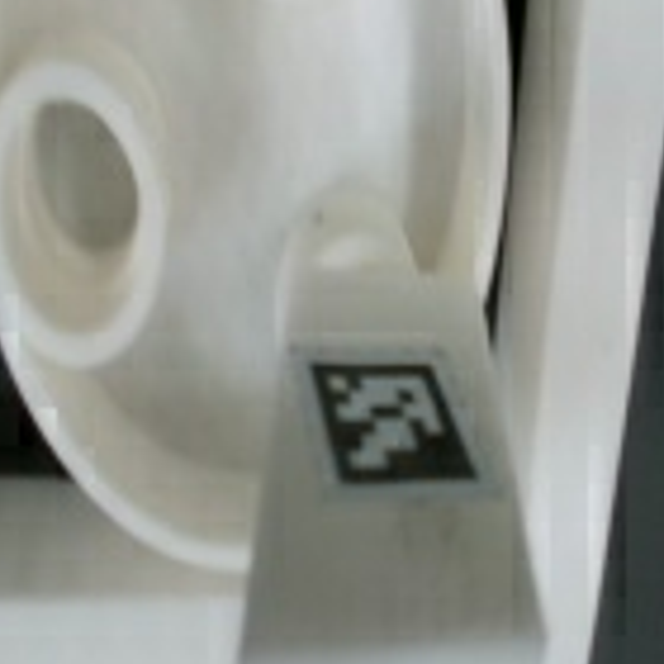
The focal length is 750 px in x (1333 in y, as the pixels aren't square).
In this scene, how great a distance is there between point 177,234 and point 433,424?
0.074 m

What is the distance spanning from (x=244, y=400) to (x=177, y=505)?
21mm

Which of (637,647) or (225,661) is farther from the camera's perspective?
(637,647)

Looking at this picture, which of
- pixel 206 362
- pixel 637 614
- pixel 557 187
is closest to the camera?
pixel 557 187

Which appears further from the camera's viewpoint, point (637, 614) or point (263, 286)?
point (637, 614)

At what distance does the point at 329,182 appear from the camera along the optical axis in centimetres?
16.1

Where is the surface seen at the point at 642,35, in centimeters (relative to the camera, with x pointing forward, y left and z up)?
(14.0, -5.8, 3.1)

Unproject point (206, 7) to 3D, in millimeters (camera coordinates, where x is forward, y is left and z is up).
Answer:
(151, 25, 36)

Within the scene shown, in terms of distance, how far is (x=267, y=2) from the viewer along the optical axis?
15.2 cm

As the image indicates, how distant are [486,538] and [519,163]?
7.8cm

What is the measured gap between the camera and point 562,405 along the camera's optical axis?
15.6 centimetres

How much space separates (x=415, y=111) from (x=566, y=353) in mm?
43

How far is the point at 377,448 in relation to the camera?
10.2 cm

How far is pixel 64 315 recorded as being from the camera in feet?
0.472

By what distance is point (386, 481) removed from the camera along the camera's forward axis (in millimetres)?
98

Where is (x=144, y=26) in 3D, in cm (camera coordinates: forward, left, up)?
(15.0, 3.6, 3.3)

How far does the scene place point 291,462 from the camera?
10.0 cm

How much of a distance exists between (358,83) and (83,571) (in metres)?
0.081

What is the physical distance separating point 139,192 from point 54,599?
0.174 feet

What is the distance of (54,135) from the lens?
0.155 metres

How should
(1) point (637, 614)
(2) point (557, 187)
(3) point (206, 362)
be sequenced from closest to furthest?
(2) point (557, 187)
(3) point (206, 362)
(1) point (637, 614)

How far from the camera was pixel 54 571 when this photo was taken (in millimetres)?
157

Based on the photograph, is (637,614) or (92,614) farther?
(637,614)
